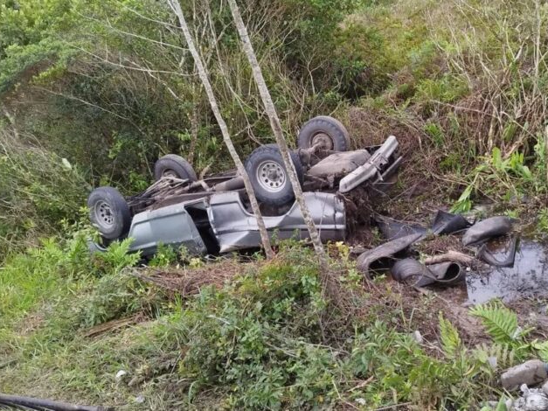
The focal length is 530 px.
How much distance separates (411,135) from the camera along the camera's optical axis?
21.3 ft

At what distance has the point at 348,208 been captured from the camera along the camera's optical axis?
508cm

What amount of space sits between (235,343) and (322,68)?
5610mm

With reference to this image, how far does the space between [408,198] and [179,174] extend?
275 cm

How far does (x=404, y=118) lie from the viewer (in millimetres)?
6587

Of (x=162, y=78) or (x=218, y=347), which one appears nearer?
(x=218, y=347)

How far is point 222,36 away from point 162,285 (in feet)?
14.2

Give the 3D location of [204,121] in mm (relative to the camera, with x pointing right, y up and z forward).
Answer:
(-1000, 1211, 7693)

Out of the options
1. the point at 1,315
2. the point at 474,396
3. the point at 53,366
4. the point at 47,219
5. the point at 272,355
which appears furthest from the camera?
the point at 47,219

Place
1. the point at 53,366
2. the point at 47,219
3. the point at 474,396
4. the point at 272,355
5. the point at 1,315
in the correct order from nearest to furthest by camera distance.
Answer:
1. the point at 474,396
2. the point at 272,355
3. the point at 53,366
4. the point at 1,315
5. the point at 47,219

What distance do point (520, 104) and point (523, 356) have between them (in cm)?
353

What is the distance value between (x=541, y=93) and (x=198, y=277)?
4.15 m

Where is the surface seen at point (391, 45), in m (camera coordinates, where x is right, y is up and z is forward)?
(1.97, 2.70, 8.83)

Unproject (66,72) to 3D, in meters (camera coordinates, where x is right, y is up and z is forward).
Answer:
(-2.81, 1.81, 7.27)

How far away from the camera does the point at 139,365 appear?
12.7 feet

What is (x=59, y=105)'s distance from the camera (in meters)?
7.54

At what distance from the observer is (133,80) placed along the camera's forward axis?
7565 millimetres

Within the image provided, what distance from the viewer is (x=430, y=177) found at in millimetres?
6104

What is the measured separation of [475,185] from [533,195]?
587mm

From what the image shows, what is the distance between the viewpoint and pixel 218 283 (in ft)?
14.3

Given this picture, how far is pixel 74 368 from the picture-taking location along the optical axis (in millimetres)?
4059

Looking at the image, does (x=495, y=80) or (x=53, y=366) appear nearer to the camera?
(x=53, y=366)

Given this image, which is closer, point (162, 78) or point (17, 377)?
point (17, 377)
